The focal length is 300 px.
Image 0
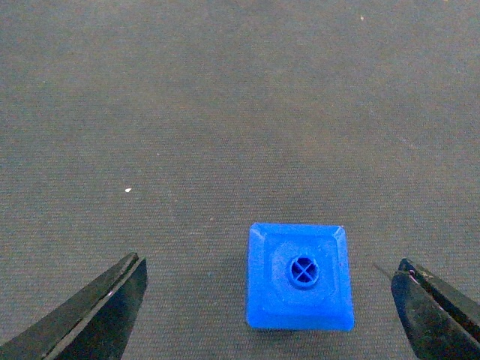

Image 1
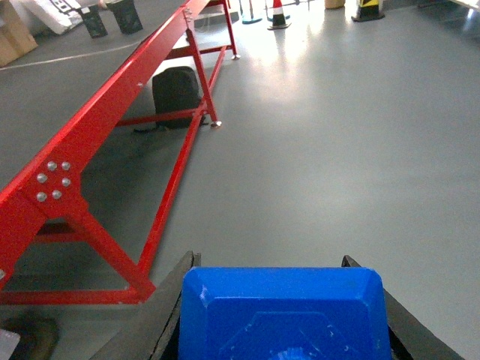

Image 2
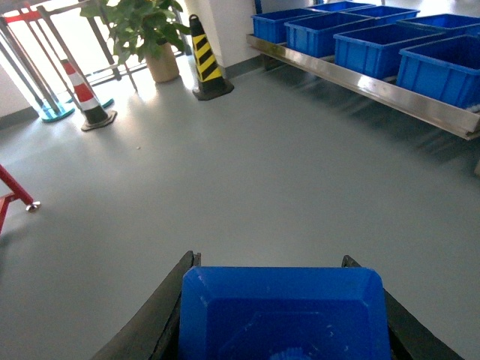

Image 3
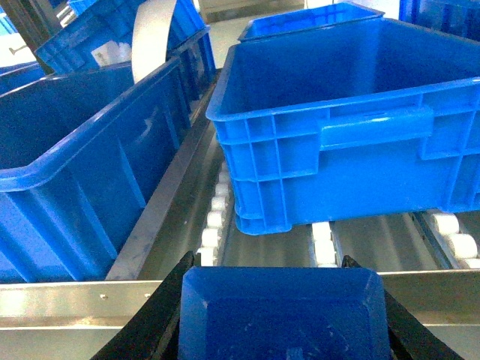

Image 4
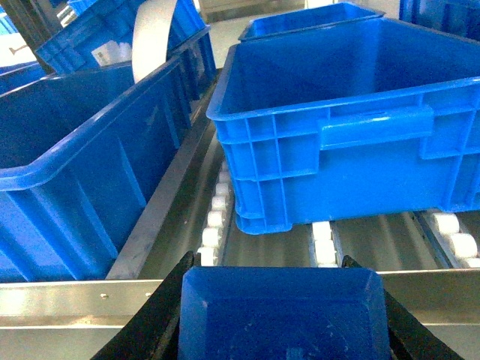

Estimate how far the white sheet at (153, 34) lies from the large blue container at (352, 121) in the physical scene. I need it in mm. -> Roughly 504 mm
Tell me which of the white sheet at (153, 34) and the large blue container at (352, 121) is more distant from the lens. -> The white sheet
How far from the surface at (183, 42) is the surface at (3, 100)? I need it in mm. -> Roughly 416 mm
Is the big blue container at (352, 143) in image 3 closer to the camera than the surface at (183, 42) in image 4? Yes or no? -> Yes
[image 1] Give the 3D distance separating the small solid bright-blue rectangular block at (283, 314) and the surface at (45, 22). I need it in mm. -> Roughly 2143 mm
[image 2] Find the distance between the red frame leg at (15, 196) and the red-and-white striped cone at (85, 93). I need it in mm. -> Roughly 1069 mm
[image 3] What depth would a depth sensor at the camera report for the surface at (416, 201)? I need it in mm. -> Roughly 357 mm
